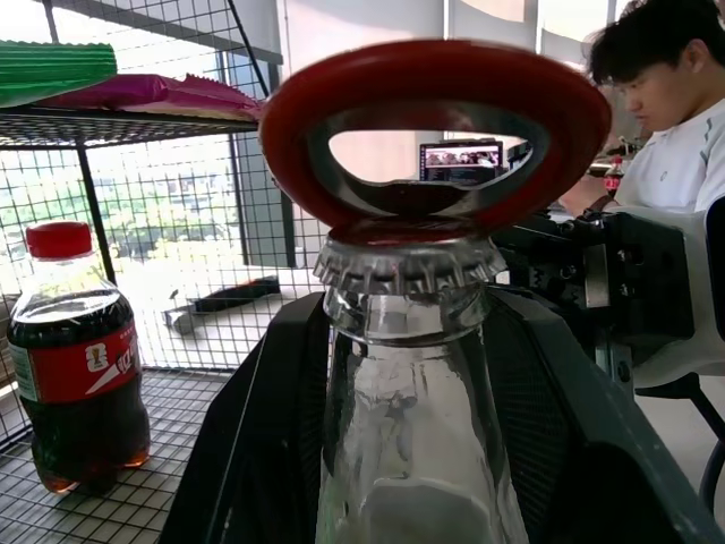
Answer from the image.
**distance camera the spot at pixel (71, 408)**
It's 0.244 metres away.

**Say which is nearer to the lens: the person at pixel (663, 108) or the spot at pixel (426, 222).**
It looks like the spot at pixel (426, 222) is nearer.

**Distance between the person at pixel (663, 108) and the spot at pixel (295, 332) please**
Around 1.086 metres.

